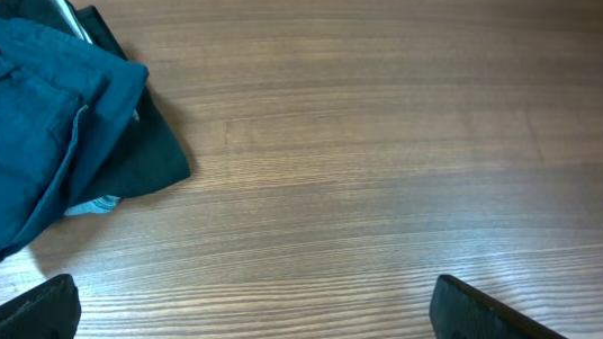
Q1. Before grasping the black garment located at column 143, row 167, does the gripper need to go left? Answer yes or no.
A1. yes

Q2. What forward distance along the gripper's axis separates the fingertips from the black garment located at column 143, row 167?
A2. approximately 31.9 centimeters

